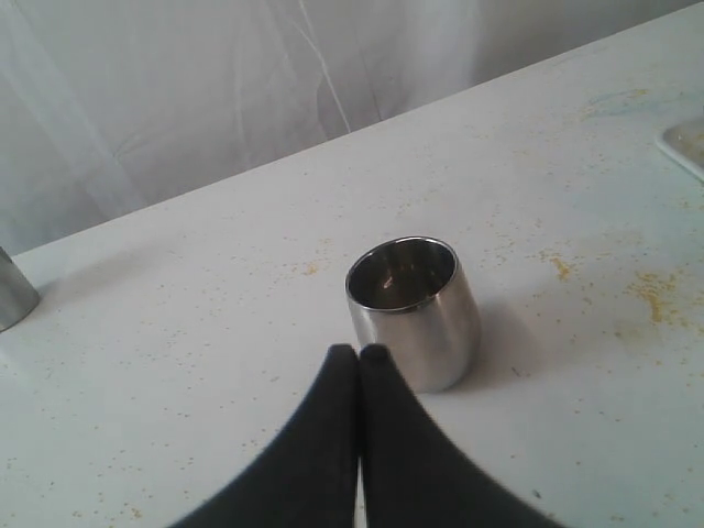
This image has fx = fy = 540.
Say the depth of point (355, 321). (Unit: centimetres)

32.5 centimetres.

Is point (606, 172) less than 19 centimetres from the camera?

No.

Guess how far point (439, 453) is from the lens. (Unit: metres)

0.075 metres.

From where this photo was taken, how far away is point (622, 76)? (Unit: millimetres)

619 millimetres.

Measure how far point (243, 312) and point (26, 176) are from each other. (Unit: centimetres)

50.9 centimetres.

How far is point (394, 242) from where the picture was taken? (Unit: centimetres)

33.4 centimetres.

